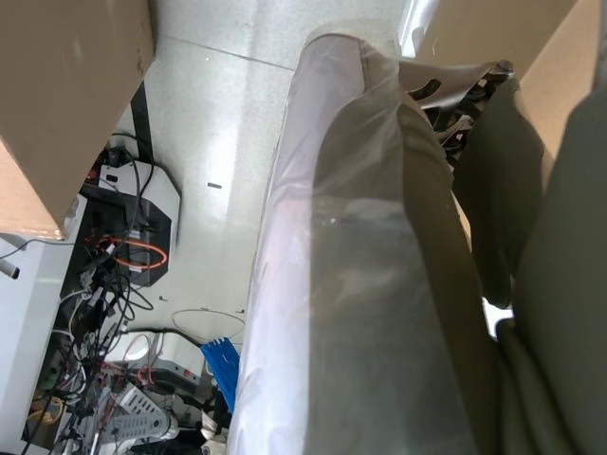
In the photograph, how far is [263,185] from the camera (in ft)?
3.559

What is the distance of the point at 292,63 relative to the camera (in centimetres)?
75.5
